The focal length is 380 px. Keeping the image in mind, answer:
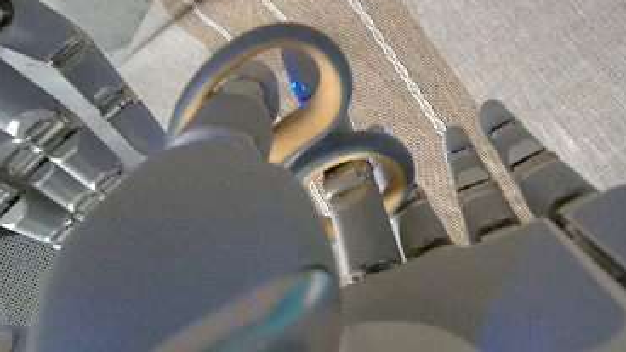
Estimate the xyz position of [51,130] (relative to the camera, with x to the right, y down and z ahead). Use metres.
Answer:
(-0.103, -0.018, 0.177)

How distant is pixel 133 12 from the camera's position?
87.4cm

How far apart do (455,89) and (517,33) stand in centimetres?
9.5

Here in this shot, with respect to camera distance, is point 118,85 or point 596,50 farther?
point 596,50

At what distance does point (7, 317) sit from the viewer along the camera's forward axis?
121.8 centimetres

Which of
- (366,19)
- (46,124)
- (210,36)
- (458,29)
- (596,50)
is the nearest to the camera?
(46,124)

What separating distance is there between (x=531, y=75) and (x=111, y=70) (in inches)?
15.89

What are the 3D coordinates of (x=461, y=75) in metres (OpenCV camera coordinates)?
(0.189, -0.117, 0.446)

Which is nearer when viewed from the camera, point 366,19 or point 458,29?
point 458,29

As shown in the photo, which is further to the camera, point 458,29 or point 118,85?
point 458,29

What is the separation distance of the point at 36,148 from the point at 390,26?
16.90 inches

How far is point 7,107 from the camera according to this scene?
167 mm

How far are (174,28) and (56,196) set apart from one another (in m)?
0.677

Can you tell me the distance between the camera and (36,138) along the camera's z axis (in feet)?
0.581

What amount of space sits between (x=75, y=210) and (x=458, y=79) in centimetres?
40.4

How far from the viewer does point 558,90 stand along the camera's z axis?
1.242 ft

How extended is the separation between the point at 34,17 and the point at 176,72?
2.235 feet

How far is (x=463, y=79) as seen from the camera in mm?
445

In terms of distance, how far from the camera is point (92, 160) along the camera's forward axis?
186 mm

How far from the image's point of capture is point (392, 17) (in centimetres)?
50.0

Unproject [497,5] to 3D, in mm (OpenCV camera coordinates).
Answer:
(222, -188, 412)

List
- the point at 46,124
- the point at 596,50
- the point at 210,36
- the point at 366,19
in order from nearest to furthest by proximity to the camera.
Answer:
the point at 46,124
the point at 596,50
the point at 366,19
the point at 210,36

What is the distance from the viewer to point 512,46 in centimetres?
40.6
